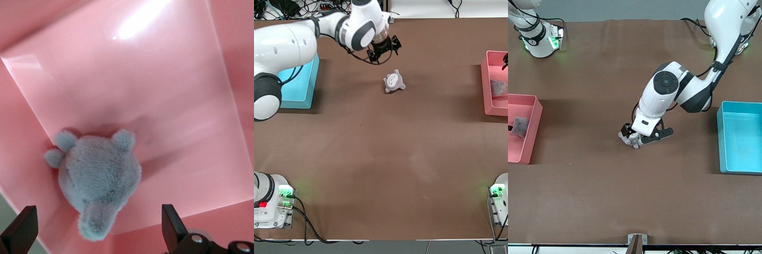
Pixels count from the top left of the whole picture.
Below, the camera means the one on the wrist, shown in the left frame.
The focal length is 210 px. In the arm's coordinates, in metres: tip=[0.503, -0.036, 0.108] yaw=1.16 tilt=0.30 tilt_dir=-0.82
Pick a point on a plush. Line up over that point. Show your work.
Plush: pixel (99, 176)
Going straight down, the gripper lands at: (107, 174)
Gap right in the image ≈ -0.009 m
Gap up in the image ≈ -0.003 m
Image right, in the arm's axes = (cos(yaw), sin(yaw)) = (cos(1.16), sin(1.16)) = (0.399, 0.917)
Image up, in the arm's axes = (-sin(yaw), cos(yaw)) = (-0.917, 0.399)
Move = gap right × image right + gap up × image up = -0.009 × (0.399, 0.917) + (-0.003) × (-0.917, 0.399) = (-0.001, -0.009) m
Goal = tip + move = (0.503, -0.036) + (-0.001, -0.009) = (0.502, -0.045) m
Length of the move = √((-0.001)² + (-0.009)²) = 0.009 m
Lined up before moving (within 0.02 m)? 0.009 < 0.02, so yes
